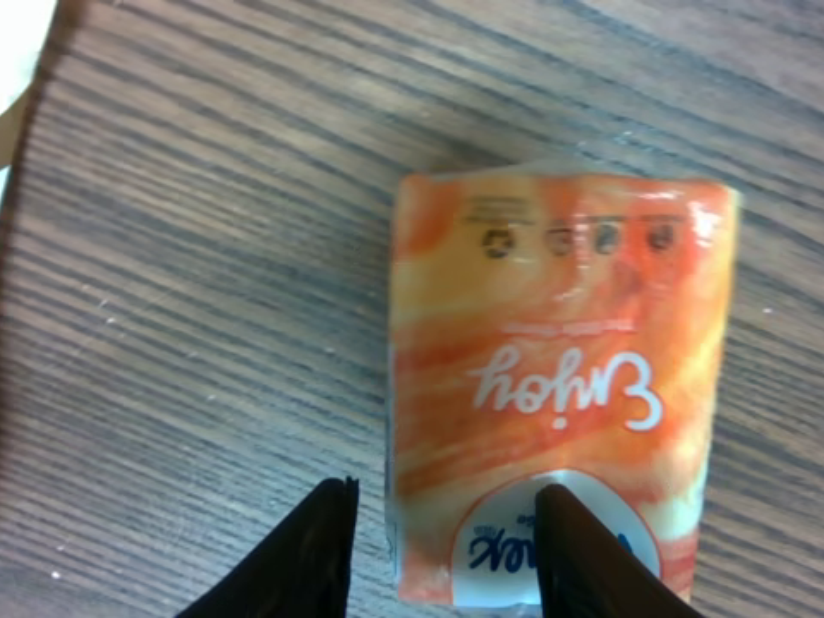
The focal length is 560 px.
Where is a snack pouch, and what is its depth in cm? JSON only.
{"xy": [562, 272], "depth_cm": 8.5}
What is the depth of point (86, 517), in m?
0.125
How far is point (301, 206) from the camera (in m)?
0.111
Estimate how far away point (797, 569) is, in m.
0.117
